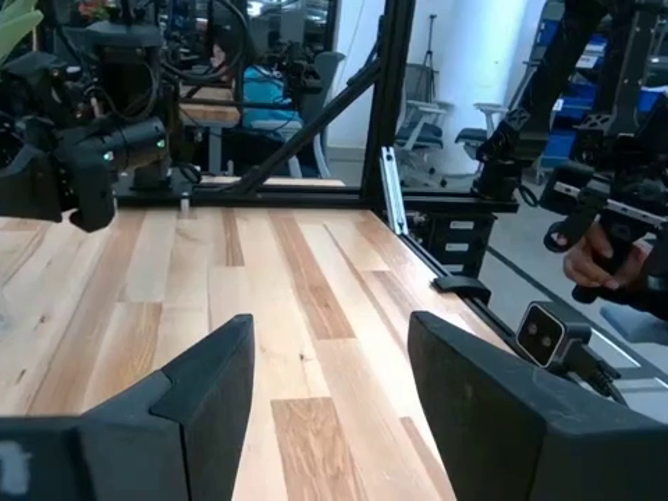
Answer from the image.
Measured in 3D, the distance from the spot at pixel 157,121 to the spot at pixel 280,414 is 29 centimeters.
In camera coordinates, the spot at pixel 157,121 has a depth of 41 centimeters.
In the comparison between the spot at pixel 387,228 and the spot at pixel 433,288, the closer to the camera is the spot at pixel 433,288.
